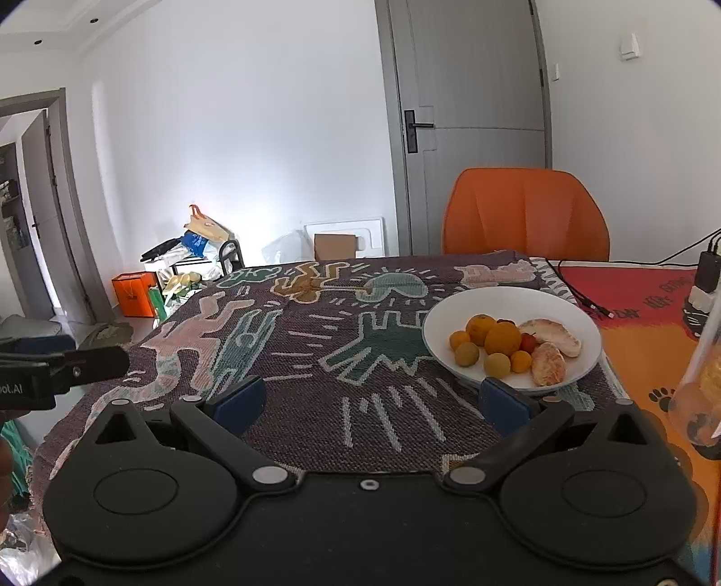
Could you estimate how far the spot at (178, 154) is from the camera? A rough figure will do.

1.8 m.

As seen in the photo, which lies farther from the camera: the spot at (108, 275) or the spot at (481, 91)?

The spot at (108, 275).

What distance separates the spot at (399, 40) from the camera? A rough figure will do.

1.4 m.

Please tell me the depth of the spot at (416, 261) as seen from the camera. A rough figure will do.

0.6 m.

